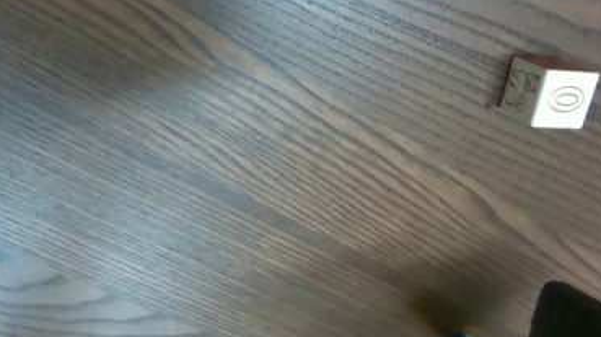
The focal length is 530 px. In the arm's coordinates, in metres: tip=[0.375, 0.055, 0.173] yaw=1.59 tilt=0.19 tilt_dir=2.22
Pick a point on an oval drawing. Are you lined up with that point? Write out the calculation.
Oval drawing: pixel (567, 96)
Spot straight below the gripper: (190, 69)
Error right in the picture ≈ 0.187 m
Error up in the picture ≈ -0.012 m
Picture right, in the arm's axes = (cos(yaw), sin(yaw)) = (cos(1.59), sin(1.59)) = (-0.019, 1.000)
Picture up, in the arm's axes = (-sin(yaw), cos(yaw)) = (-1.000, -0.019)
Move = error right · picture right + error up · picture up = 0.187 · (-0.019, 1.000) + (-0.012) · (-1.000, -0.019) = (0.008, 0.187) m
Target = tip + move = (0.375, 0.055) + (0.008, 0.187) = (0.383, 0.242) m
Length of the move = √(0.008² + 0.187²) = 0.187 m
Lined up (within 0.02 m)? 0.187 ≥ 0.02, so no
